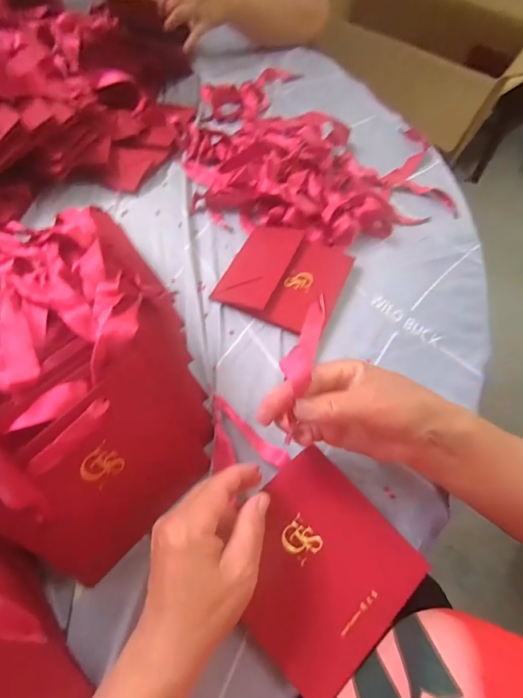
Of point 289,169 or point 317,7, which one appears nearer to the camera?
point 289,169

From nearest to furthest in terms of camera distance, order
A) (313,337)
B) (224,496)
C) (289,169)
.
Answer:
1. (224,496)
2. (313,337)
3. (289,169)

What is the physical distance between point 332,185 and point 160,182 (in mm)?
259

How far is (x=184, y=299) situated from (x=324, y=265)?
0.181m

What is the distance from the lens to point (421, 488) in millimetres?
329

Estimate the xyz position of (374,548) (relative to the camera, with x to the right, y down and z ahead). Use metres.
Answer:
(0.093, 0.167, 0.288)

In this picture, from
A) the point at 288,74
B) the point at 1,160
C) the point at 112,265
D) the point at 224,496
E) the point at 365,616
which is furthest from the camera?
the point at 288,74

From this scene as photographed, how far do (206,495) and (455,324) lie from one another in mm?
372

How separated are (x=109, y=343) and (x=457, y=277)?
17.89 inches

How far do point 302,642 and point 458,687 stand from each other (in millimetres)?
99

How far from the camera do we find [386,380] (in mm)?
264

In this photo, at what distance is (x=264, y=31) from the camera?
0.819 metres

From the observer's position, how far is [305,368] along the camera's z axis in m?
0.247

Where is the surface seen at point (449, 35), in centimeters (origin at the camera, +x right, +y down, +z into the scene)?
(64.5, -107.9, 142.5)

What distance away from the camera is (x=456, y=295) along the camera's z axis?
47.9cm

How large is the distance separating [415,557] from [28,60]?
2.454 ft

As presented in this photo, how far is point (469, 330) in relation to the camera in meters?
0.449

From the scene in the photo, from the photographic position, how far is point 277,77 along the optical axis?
791 mm

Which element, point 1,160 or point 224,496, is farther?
point 1,160

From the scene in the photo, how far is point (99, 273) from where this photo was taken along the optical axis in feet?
1.066

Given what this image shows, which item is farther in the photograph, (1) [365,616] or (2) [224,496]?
(1) [365,616]

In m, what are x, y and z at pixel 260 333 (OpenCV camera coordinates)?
(-0.003, -0.015, 0.418)

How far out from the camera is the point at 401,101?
3.764 ft
